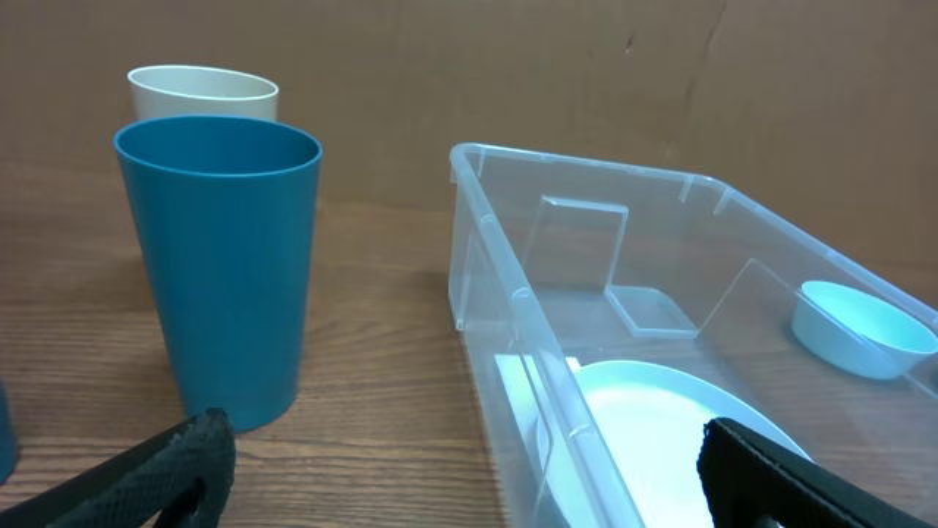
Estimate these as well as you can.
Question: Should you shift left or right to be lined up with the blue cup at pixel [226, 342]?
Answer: left

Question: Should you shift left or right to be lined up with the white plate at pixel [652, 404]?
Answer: right

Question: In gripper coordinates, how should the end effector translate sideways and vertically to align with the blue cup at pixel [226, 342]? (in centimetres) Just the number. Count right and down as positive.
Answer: -12.5, 7.0

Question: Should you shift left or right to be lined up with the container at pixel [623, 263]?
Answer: right

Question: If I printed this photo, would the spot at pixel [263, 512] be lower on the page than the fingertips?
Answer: yes

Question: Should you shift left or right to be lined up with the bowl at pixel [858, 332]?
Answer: right

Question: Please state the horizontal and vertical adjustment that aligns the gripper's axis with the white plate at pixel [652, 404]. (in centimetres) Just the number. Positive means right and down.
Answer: 12.9, 16.4

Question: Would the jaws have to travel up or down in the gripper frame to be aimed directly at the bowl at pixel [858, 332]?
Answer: down

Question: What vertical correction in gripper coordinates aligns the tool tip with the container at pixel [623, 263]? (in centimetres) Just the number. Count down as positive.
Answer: 14.4

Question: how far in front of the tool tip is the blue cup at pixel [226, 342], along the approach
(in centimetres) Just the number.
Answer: 13.0

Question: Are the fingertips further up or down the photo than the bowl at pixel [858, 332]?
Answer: down

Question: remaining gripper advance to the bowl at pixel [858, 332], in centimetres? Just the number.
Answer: 19.0

